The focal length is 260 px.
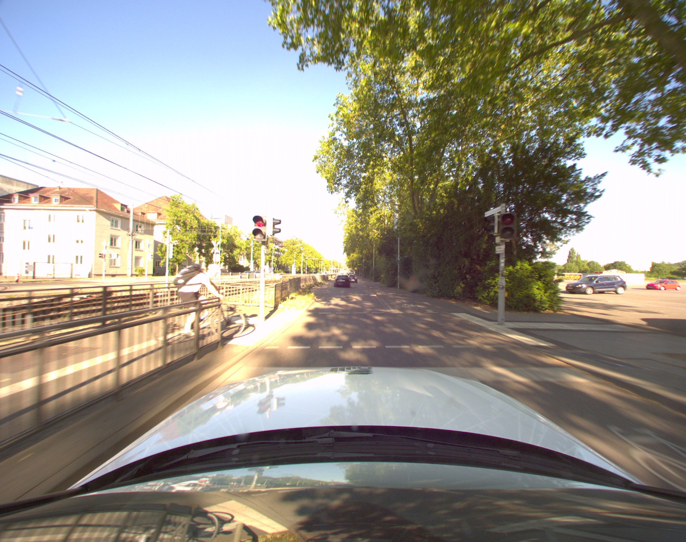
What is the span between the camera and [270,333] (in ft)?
21.3

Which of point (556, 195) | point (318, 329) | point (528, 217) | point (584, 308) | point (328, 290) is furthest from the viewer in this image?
point (328, 290)

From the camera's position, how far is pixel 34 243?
37.5 meters

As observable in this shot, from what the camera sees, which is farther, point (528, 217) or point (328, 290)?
point (328, 290)

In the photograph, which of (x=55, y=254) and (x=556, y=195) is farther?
(x=55, y=254)

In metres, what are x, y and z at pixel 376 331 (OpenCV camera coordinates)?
(0.75, 1.59, 6.71)

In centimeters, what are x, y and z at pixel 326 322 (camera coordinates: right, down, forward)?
(-66, 165, 811)

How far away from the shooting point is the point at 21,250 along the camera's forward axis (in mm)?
37574

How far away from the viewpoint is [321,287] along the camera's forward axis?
27.0m

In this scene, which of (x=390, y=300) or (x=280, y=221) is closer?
(x=280, y=221)

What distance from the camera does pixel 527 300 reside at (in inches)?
406

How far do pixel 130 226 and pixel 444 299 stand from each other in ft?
151

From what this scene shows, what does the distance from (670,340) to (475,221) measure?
6903 mm

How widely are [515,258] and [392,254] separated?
62.7 feet

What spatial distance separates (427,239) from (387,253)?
14.7 metres

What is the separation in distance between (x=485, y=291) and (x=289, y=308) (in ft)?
28.9

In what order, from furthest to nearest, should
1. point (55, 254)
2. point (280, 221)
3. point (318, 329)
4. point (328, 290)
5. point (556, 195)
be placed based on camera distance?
point (55, 254), point (328, 290), point (556, 195), point (280, 221), point (318, 329)

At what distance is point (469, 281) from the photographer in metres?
12.6

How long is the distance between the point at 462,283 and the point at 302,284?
47.9ft

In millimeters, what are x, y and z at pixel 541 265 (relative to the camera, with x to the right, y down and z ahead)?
(8327, -163, 11048)

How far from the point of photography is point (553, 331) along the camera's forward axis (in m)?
6.68

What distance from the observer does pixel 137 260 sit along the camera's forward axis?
45.4 m

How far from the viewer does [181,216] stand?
153 ft
